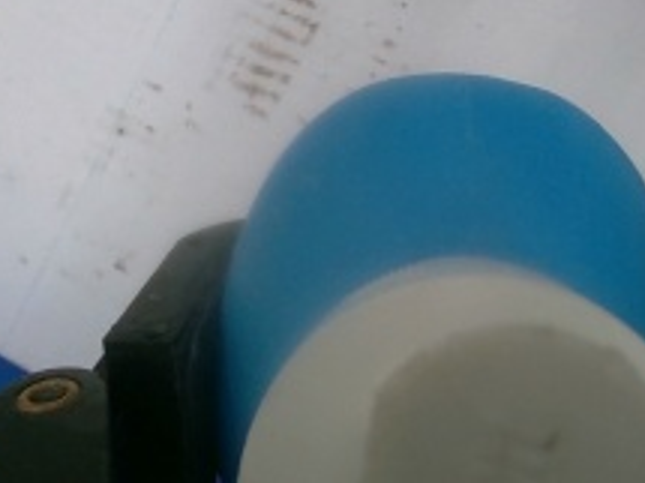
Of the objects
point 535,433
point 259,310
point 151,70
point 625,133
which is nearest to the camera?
point 535,433

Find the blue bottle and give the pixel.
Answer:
(442, 208)

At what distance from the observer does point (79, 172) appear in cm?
37.7

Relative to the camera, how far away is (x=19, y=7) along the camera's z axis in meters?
0.374

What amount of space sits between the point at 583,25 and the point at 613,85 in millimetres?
36

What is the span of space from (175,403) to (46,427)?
0.013 meters

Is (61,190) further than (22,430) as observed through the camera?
Yes

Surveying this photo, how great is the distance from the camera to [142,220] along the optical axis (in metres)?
0.375

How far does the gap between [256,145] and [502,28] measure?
149 mm

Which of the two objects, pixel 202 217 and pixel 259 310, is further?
pixel 202 217

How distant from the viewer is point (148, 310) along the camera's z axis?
0.078m

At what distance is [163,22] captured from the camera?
14.38 inches

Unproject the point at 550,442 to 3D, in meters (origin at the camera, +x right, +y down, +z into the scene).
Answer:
(0.019, 0.017, 0.054)

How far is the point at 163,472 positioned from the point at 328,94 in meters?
0.303

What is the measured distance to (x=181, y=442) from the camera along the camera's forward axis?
0.243 feet

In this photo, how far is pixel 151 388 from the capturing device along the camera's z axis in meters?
0.073

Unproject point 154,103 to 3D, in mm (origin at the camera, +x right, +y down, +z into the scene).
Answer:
(-94, -78, 369)

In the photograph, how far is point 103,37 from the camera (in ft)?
1.214
